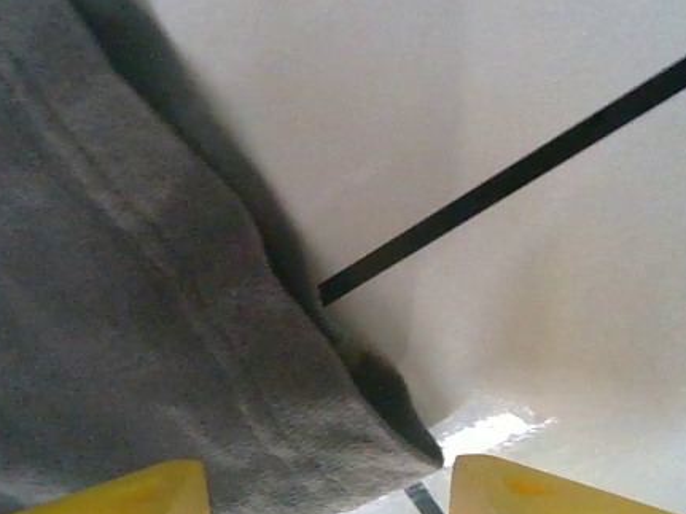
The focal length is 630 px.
The z-distance from the camera to the spot at column 540, row 134 is 3.8 inches.
From the viewpoint of this photo, the spot at column 333, row 8 is 3.8 inches away.
The distance separating the spot at column 331, row 231 and the spot at column 333, row 8 is roughly 1.4 inches.
The camera's distance to the spot at column 116, row 354 comes out to 4.7 inches.
The estimated distance from the spot at column 448, row 295 to the spot at column 540, row 134 is 1.2 inches.
The camera's distance to the spot at column 448, row 295 comes out to 4.2 inches.
